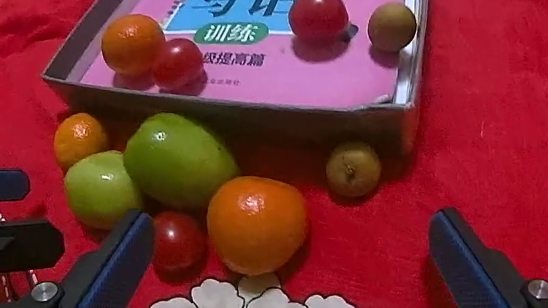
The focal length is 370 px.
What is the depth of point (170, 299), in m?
0.144
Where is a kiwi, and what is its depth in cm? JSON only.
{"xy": [390, 22], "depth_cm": 17.7}
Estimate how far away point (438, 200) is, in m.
0.140
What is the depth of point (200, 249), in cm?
15.1
